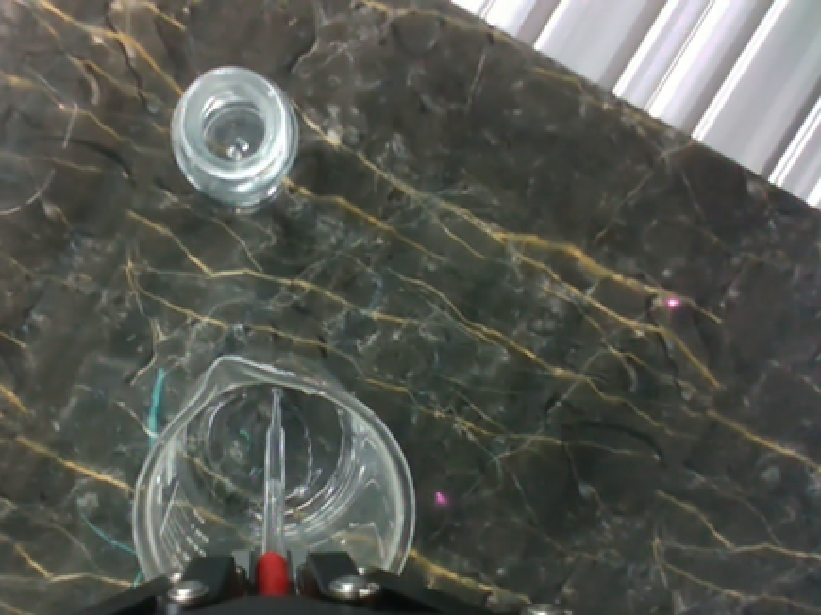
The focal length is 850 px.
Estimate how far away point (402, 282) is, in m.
0.363
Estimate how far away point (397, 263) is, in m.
0.362
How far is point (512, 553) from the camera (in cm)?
37.4
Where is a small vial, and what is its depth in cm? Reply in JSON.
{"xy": [234, 134], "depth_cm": 34.4}
